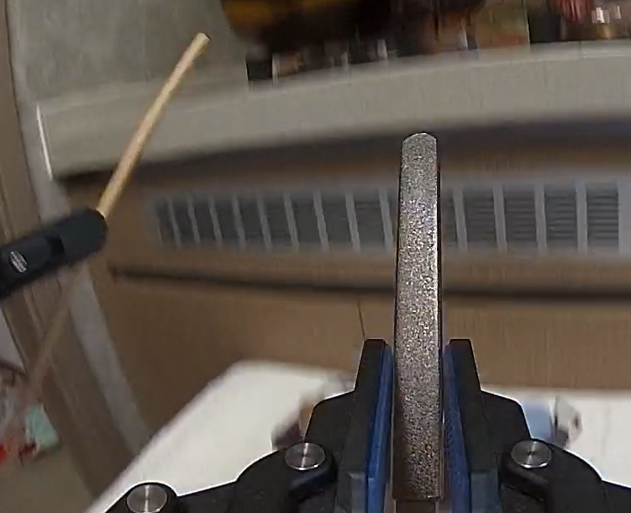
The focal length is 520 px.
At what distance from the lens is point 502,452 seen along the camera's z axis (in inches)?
3.15

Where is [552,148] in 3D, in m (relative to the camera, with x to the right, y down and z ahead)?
(0.198, -0.091, 0.398)

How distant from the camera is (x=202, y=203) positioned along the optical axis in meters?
0.622

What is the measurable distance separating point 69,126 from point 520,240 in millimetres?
691

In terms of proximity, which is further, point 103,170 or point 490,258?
point 103,170

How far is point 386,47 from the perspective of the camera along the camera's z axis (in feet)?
2.433

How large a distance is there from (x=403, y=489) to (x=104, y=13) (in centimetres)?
92.3

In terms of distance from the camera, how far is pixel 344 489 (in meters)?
0.077

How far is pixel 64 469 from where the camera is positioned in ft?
4.167

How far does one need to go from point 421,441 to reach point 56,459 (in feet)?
5.079

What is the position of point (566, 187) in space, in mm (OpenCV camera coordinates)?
(214, -58, 403)

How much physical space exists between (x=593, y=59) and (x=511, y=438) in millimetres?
354

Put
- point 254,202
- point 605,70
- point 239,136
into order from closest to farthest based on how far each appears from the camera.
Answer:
point 605,70
point 239,136
point 254,202

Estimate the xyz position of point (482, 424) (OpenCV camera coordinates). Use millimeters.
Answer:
(30, 31, 88)

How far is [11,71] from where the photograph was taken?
25.81 inches

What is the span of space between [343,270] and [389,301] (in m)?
0.059

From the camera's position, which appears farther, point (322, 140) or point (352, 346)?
point (352, 346)

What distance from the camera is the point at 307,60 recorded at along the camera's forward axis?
0.741 meters

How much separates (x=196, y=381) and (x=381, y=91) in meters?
0.533

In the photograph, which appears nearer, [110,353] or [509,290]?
[509,290]

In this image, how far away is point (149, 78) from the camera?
91.1cm

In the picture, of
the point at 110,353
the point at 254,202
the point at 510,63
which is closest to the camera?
the point at 510,63

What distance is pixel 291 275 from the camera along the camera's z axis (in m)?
0.591
